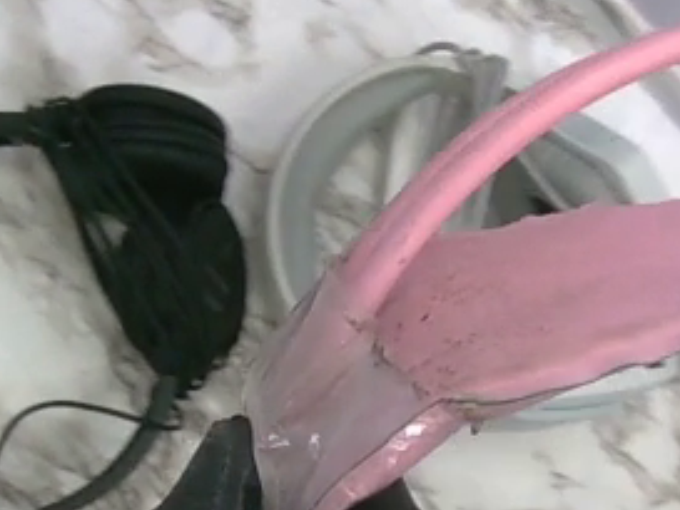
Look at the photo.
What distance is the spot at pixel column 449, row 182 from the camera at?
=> About 5.1 inches
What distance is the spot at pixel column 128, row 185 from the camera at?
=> About 14.9 inches
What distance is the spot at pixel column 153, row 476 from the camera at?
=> About 16.7 inches
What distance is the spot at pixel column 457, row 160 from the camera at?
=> About 5.1 inches
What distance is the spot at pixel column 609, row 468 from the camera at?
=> About 20.4 inches
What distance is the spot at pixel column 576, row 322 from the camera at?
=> About 4.3 inches
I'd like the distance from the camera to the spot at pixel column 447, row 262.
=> About 4.9 inches
